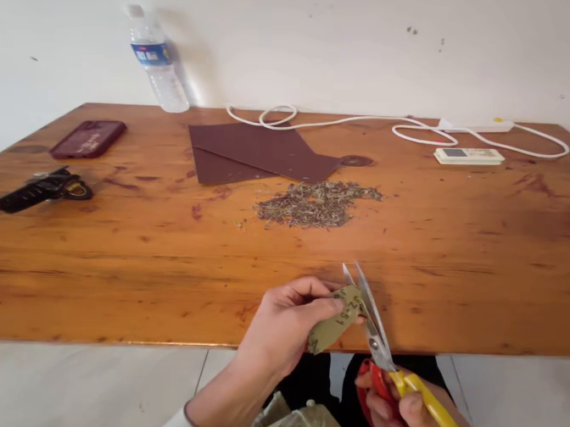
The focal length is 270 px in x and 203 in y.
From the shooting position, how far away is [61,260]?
1.144 ft

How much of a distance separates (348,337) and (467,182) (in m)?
0.40

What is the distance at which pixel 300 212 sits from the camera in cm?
38.9

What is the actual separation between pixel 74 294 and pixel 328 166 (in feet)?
1.39

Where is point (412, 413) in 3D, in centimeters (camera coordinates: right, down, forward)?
(9.1, 18.9, 16.4)

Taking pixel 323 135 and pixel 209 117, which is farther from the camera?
pixel 209 117

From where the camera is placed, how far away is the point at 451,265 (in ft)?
1.00

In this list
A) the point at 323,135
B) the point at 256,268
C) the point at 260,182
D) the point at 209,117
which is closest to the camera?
the point at 256,268

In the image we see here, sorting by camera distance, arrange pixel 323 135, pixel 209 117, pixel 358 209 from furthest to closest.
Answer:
1. pixel 209 117
2. pixel 323 135
3. pixel 358 209

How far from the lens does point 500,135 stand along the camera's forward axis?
0.56m

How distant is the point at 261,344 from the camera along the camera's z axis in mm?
192

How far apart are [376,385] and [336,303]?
0.12 metres

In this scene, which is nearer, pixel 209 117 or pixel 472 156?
pixel 472 156

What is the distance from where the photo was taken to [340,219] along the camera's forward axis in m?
0.38

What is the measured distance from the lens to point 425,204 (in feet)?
1.31

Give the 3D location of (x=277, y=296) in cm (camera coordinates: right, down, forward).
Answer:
(-0.6, 9.7, 22.9)

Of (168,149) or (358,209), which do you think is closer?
(358,209)

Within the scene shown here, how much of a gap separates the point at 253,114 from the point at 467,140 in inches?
19.61

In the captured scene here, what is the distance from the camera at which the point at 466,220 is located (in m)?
0.37

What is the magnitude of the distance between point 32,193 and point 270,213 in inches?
13.18

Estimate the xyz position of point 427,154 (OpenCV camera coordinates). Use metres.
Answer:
(0.288, -0.156, 0.518)

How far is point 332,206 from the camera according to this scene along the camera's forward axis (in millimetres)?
401

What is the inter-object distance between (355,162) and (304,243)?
0.26m
